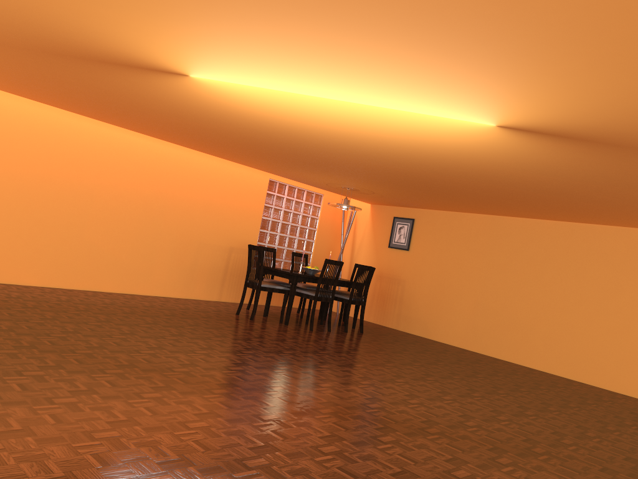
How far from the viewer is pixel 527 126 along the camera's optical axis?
295 centimetres

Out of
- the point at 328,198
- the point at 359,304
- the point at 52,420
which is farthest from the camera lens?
the point at 328,198

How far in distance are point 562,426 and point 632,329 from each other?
8.35 feet

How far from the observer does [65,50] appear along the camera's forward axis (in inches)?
124

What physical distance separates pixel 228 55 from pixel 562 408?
364 centimetres

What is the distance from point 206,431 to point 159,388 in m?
0.61

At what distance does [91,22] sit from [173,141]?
10.7 feet

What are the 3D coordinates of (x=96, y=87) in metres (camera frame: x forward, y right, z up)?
(3.95, -1.59, 1.08)

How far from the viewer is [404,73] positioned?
251 centimetres

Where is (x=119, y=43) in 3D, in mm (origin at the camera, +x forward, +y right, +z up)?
(2836, -1022, 1006)

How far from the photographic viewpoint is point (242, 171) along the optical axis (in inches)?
281

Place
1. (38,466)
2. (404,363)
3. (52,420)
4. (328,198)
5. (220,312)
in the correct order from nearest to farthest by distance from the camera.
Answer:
(38,466) → (52,420) → (404,363) → (220,312) → (328,198)

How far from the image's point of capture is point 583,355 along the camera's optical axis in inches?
235

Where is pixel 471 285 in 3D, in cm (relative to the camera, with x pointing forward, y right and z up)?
(699, 194, -58)

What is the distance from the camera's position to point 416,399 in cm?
371

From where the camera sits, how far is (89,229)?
5.83 metres

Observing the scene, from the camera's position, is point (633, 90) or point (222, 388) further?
point (222, 388)

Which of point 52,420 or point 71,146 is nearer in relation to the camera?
point 52,420

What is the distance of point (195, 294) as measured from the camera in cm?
685

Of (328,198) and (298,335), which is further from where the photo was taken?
(328,198)

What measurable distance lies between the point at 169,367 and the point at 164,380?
32 centimetres

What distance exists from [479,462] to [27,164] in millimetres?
4827

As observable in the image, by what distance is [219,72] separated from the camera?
119 inches
